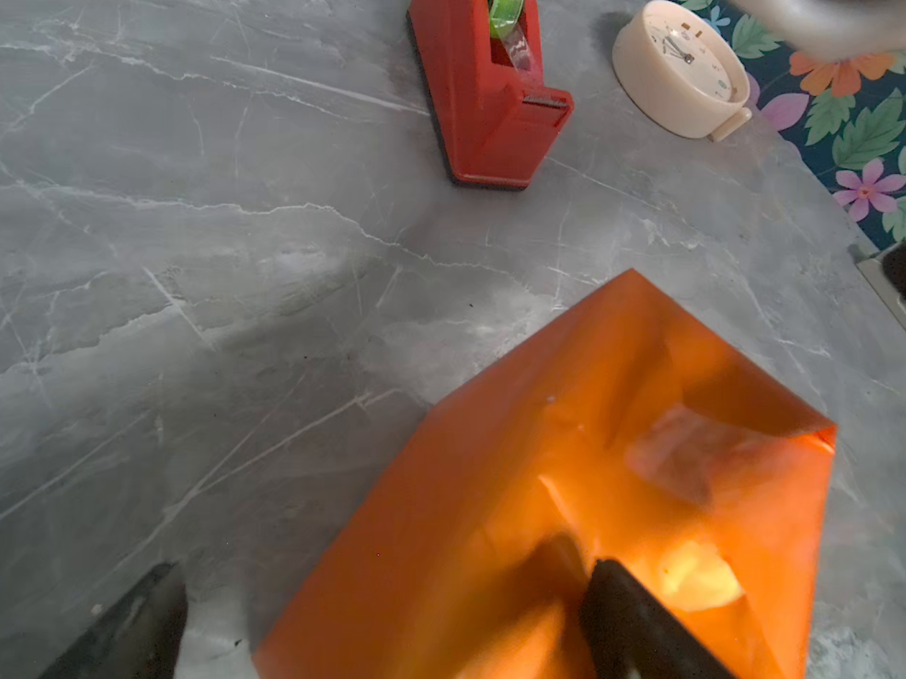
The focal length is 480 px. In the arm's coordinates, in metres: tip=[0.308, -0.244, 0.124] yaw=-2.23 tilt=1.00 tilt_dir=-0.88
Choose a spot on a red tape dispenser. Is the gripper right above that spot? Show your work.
Red tape dispenser: pixel (471, 12)
Where the gripper would land: (290, 595)
Offset right in the image ~ 0.073 m
Offset up in the image ~ 0.291 m
Image right, in the arm's axes = (cos(yaw), sin(yaw)) = (cos(-2.23), sin(-2.23)) = (-0.612, -0.790)
Image up, in the arm's axes = (-sin(yaw), cos(yaw)) = (0.790, -0.612)
Move = offset right * image right + offset up * image up = 0.073 * (-0.612, -0.790) + 0.291 * (0.790, -0.612) = (0.185, -0.236) m
Goal = tip + move = (0.308, -0.244) + (0.185, -0.236) = (0.493, -0.480) m
Distance to move = sqrt(0.185**2 + (-0.236)**2) = 0.300 m
Lined up (within 0.02 m)? 0.300 >= 0.02, so no
